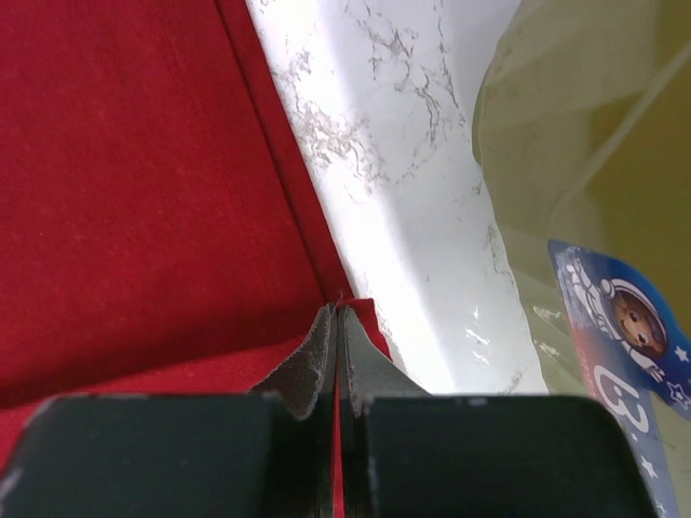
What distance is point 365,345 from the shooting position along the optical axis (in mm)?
107

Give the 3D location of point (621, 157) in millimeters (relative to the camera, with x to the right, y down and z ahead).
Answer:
(50, -19, 75)

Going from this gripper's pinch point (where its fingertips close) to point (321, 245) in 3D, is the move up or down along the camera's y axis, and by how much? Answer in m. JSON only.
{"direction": "up", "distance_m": 0.027}

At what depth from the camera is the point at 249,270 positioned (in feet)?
0.559

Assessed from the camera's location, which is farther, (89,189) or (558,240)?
(89,189)

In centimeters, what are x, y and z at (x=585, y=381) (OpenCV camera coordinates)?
(7.0, 3.5, 12.2)

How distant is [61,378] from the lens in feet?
0.556

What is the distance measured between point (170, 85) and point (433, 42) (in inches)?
3.98

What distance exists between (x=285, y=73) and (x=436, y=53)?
0.059 metres

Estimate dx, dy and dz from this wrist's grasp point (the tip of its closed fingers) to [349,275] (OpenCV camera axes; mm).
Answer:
(4, -14, 28)

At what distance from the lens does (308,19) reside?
156 millimetres

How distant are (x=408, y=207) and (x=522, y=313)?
0.072 meters

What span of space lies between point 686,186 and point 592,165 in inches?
0.85

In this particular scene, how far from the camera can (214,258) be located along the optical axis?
168 millimetres

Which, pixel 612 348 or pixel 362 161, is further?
pixel 362 161

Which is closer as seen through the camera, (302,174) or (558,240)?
(558,240)

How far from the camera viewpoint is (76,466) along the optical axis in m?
0.031

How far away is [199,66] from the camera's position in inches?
6.06

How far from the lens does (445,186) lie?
0.174 meters

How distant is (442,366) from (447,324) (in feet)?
0.065

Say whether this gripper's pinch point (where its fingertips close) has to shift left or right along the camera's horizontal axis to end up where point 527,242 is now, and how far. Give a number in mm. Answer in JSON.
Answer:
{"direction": "right", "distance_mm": 58}

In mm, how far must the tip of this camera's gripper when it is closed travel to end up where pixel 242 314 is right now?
46

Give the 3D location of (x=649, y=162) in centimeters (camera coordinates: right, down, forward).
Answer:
(5.1, -1.6, 6.9)

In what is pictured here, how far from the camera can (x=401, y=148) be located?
0.169 metres

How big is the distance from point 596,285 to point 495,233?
0.087 metres

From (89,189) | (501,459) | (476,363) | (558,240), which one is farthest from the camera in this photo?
(476,363)

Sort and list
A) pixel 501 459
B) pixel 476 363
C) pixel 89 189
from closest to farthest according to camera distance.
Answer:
pixel 501 459
pixel 89 189
pixel 476 363
